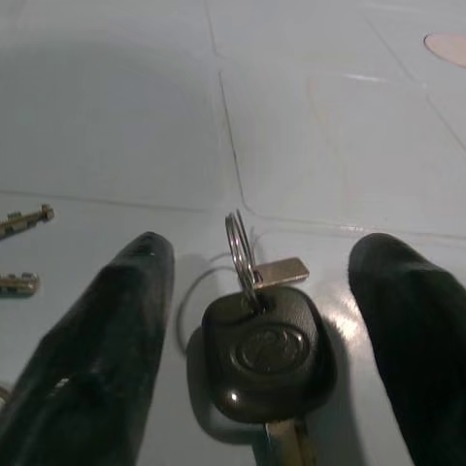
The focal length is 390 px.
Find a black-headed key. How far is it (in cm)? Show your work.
Position in the image: (272, 373)
Opposite edges: (211, 390), (335, 367)
Span in pixels = sqrt((335 - 211)^2 + (390 - 367)^2) = 126 px
True span ≈ 3.1 cm
Distance from the camera = focal length * true span / span in pixels = 390 * 3.1 / 126 = 9.6 cm
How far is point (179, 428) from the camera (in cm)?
9.4
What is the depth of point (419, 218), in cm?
15.4
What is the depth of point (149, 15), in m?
0.24
